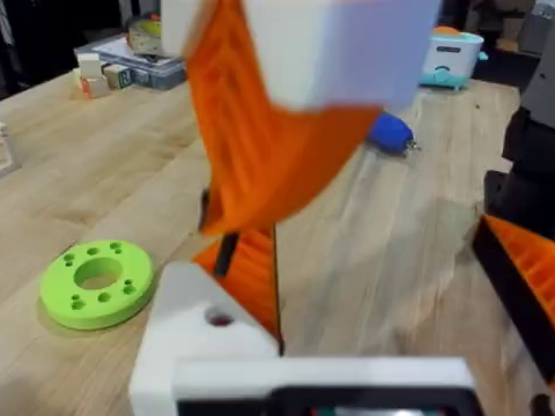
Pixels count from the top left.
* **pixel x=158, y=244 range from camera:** 409 millimeters
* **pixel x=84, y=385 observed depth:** 291 millimeters
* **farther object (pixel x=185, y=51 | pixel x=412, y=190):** Pixel x=412, y=190
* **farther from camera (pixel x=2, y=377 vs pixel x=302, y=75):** Pixel x=2, y=377
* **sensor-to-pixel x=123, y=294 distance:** 333 millimeters
